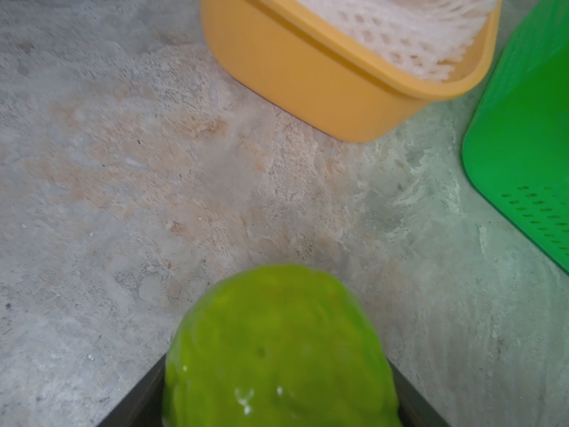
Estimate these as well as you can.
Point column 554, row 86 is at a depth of 13.8 centimeters.
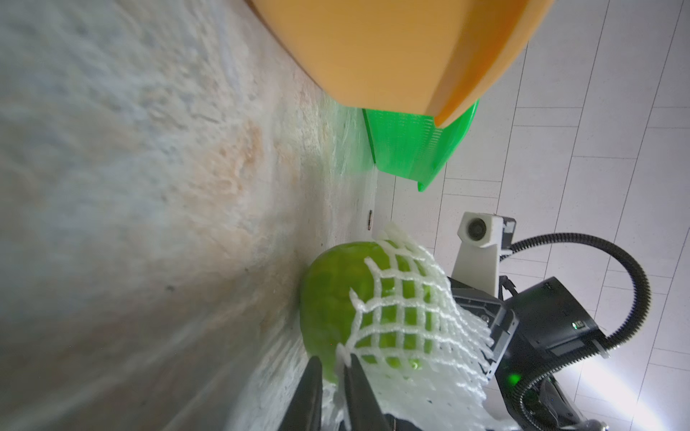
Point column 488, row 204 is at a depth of 58.9 centimeters.
